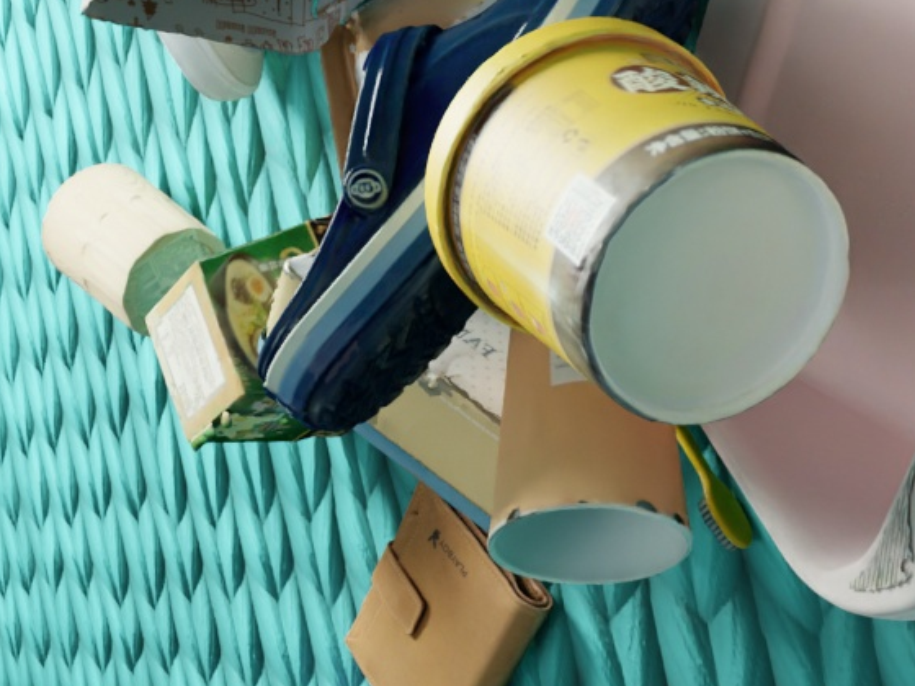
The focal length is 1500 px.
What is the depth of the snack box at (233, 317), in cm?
83.0
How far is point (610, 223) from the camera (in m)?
0.449
